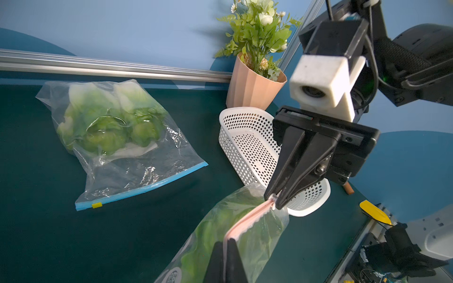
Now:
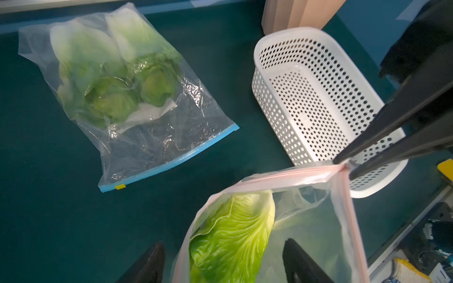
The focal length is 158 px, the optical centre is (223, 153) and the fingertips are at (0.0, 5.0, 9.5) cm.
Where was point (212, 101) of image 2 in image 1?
[188, 144]
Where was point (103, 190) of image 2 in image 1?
[78, 208]
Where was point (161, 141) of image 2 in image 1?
[142, 169]
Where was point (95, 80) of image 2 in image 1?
[100, 117]
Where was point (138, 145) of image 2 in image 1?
[122, 172]
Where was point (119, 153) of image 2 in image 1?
[103, 176]
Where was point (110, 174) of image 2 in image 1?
[92, 191]
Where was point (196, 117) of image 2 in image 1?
[173, 155]
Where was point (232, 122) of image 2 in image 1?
[202, 160]
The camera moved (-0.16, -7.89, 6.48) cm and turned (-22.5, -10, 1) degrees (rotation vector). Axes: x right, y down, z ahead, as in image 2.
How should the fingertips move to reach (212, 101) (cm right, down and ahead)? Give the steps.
Same point in image 1: (188, 144)
Lens distortion: small, but non-square pixels can throw off triangulation
Estimated depth ≈ 30.0 cm
Right of the camera ≈ -2.1 cm
Down from the camera ≈ -9.4 cm
Offset = (right, down, depth) - fingertips = (-2.1, -9.4, 30.0) - (0.0, 5.0, 9.5) = (-2.1, -14.4, 20.5) cm
If I closed now, would that point be between the fingertips? no
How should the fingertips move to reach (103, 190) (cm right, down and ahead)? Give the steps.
Same point in image 1: (78, 208)
Lens distortion: small
Without the rotation = (78, 208) rotated by (22.5, 10, -1) degrees = (128, 143)
Disparity in y = 143 - 190 = -47 px
Pixels from centre = 143 - 153 = -10 px
Depth = (focal length · move down - pixels from centre · move ahead) / disparity = (158 · (-7.89) - (-10) · 6.48) / (-47) = (-1246.62 - (-64.8)) / (-47) = -1181.82 / (-47) = 25.1 cm
Right of the camera ≈ -19.0 cm
Down from the camera ≈ 5.4 cm
Offset = (right, down, depth) - fingertips = (-19.0, 5.4, 25.1) - (0.0, 5.0, 9.5) = (-19.0, 0.4, 15.6) cm
If I closed now, would that point be between the fingertips? no
